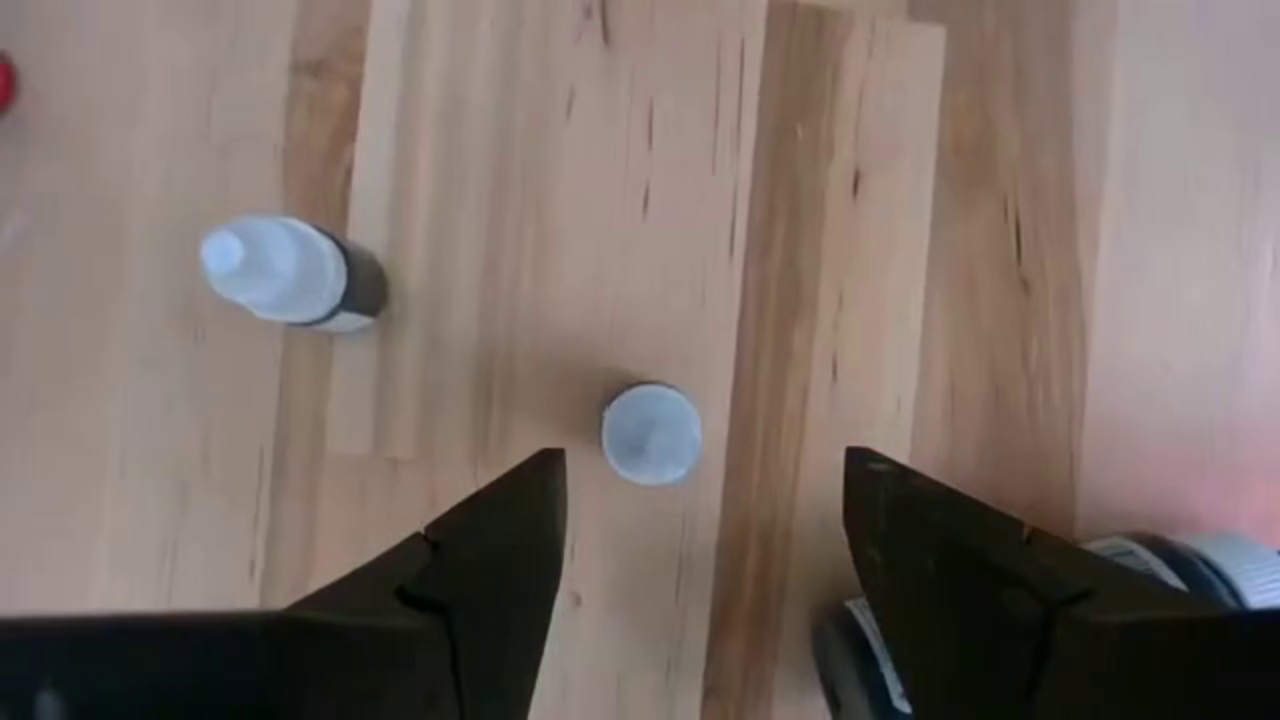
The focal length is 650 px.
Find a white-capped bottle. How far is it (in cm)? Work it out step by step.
Position in the image: (655, 435)
Edge pixels: (652, 383), (652, 485)
Span in the image = 485 - 383 = 102 px
Physical span ~ 1.8 cm
Distance = focal length * physical span / span in the image = 650 * 1.8 / 102 = 11.5 cm
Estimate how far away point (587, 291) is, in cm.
14.4
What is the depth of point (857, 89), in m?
0.151
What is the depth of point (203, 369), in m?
0.136
